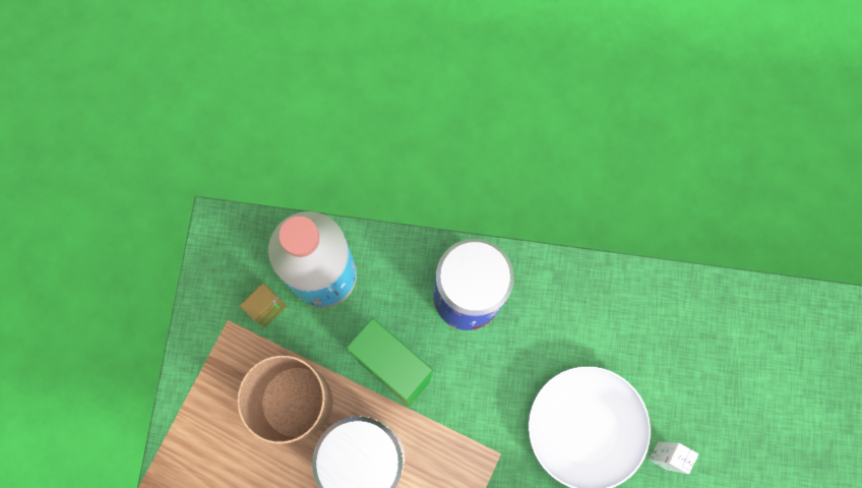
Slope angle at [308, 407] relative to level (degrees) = 0
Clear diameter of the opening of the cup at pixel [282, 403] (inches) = 2.7
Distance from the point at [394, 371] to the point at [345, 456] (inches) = 4.2
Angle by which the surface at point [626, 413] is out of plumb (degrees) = 52
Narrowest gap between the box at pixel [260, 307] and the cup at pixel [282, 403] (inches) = 1.7
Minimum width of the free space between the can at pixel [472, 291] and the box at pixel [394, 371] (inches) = 2.1
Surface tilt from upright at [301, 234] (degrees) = 90
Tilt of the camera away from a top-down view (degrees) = 12
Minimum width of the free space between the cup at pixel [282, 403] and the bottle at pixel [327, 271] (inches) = 2.2
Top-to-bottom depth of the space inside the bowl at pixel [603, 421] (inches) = 1.1
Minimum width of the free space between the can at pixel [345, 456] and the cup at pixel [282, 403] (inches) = 0.4
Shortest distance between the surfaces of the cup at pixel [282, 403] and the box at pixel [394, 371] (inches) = 1.3
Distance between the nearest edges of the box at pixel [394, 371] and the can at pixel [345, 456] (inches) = 1.0
